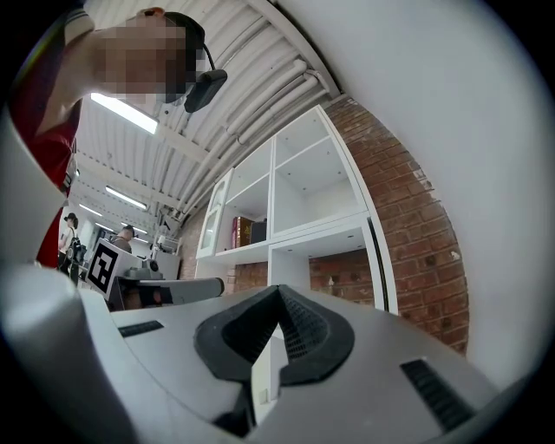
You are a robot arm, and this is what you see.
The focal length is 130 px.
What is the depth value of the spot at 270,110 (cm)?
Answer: 102.6
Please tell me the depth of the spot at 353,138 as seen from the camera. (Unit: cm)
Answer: 69.5
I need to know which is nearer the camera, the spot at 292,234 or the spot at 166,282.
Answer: spot at 166,282
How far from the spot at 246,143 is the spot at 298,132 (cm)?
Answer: 95.4
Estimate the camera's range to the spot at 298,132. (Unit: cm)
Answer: 66.0
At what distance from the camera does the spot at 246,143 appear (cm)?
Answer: 138.0
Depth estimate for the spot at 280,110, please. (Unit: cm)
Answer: 102.4
